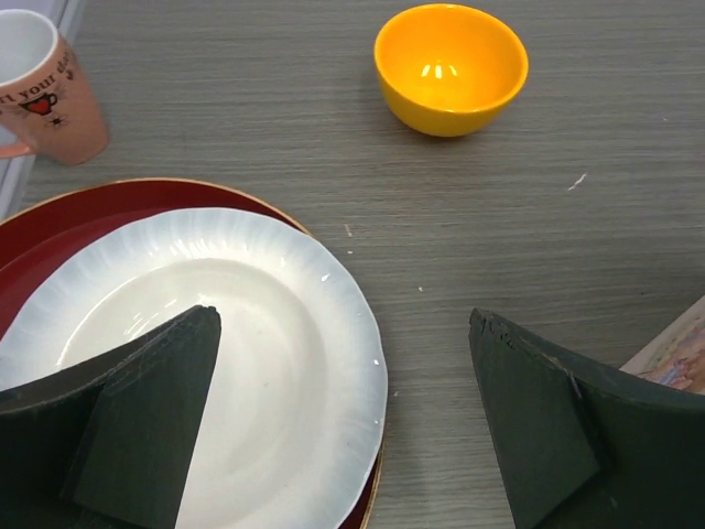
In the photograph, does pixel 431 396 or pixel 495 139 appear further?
pixel 495 139

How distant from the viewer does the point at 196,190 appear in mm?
299

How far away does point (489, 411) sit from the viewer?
0.130m

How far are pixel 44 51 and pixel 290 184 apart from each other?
182mm

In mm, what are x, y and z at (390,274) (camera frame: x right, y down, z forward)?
(26, 6, 302)

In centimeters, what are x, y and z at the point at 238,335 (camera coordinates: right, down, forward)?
(-7.0, 4.2, 26.4)

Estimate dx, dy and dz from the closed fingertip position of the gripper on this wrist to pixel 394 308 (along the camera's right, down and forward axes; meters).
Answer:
(0.031, 0.010, 0.143)

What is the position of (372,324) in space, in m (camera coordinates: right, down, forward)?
(0.011, 0.032, 0.241)

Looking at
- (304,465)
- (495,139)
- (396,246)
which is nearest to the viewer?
(304,465)

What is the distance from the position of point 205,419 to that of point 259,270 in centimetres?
9.0

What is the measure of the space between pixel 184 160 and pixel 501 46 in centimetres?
26.0

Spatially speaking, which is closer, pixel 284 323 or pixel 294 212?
pixel 284 323

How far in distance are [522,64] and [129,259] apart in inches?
11.71

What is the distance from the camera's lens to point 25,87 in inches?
10.15

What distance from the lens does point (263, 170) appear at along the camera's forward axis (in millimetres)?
336

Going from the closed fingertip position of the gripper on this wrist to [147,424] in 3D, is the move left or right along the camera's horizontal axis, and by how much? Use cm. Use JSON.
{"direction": "left", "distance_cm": 4.3}

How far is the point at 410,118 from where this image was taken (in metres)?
0.314

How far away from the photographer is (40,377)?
23.0cm

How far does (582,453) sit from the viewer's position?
8.0 centimetres

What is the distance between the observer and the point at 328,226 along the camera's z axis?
0.317 metres

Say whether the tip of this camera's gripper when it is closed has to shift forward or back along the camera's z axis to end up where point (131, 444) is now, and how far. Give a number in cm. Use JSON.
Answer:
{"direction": "back", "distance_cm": 5.9}

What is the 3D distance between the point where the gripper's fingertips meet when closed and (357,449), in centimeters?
9.9

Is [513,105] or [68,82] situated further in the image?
[513,105]

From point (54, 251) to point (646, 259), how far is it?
0.422 metres

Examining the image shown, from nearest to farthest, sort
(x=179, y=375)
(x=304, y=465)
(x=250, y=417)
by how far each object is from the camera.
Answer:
1. (x=179, y=375)
2. (x=304, y=465)
3. (x=250, y=417)

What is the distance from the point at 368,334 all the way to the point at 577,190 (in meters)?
0.216

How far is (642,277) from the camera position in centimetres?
30.6
